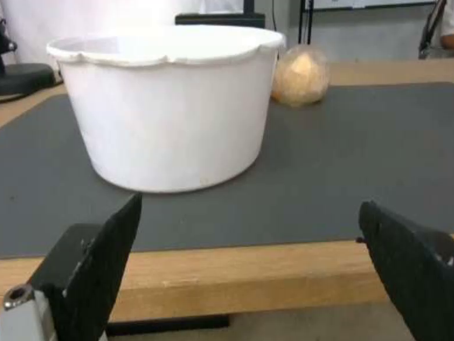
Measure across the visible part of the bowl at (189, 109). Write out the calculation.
True size ≈ 18.4 cm
Edge pixels: (72, 109), (267, 109)
Apparent size = 267 − 72 = 195 px
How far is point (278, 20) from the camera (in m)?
2.698
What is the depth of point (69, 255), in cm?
8.7
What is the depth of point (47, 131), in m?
0.395
